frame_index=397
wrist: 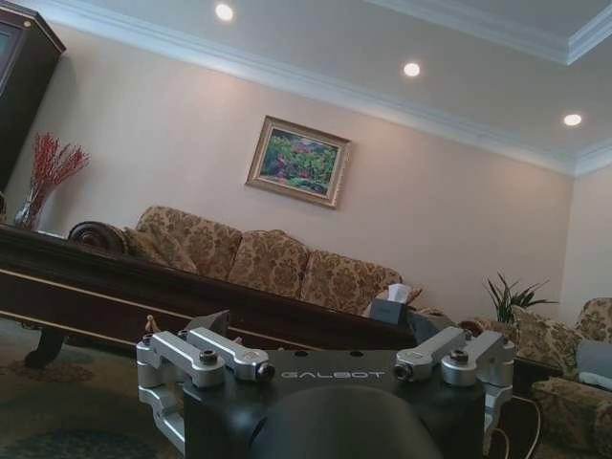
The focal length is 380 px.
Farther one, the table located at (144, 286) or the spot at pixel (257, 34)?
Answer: That's the spot at pixel (257, 34).
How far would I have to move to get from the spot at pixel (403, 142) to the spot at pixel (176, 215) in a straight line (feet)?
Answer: 6.6 ft
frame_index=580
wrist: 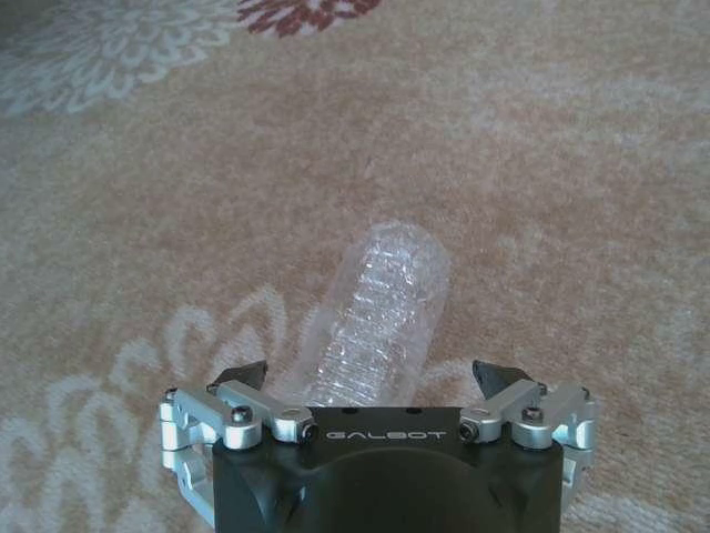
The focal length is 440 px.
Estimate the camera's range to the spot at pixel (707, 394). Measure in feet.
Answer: 0.7 ft or so.
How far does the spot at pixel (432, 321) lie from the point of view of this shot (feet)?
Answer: Close to 0.9 ft.
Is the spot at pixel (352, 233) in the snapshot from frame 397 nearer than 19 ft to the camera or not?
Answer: yes
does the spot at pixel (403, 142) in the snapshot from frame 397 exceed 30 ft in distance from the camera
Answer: no
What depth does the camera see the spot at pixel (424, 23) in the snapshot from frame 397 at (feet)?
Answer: Close to 8.0 ft.
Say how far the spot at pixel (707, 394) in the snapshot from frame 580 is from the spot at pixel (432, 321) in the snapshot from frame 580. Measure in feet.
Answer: Just about 0.5 ft.
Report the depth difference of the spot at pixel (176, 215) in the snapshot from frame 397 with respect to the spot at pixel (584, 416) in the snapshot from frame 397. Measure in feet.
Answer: The spot at pixel (176, 215) in the snapshot from frame 397 is 4.9 ft farther back.
